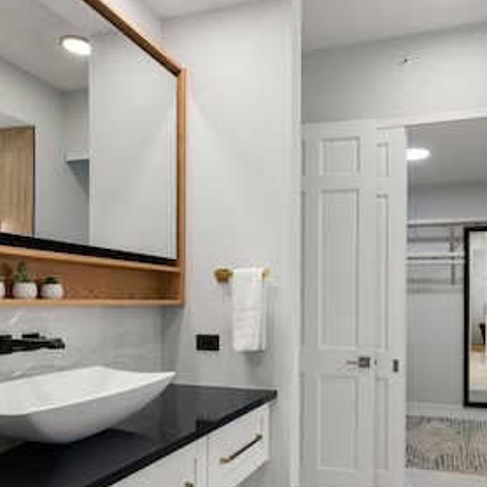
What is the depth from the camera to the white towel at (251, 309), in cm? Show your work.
Edge pixels: (249, 267), (247, 351)
Actual size across the line of sight: about 33.8 cm
Size in the image = sqrt((249 - 247)^2 + (351 - 267)^2) = 84 px
Focal length: about 470 px
Depth = focal length * actual size / size in the image = 470 * 33.8 / 84 = 189.1 cm
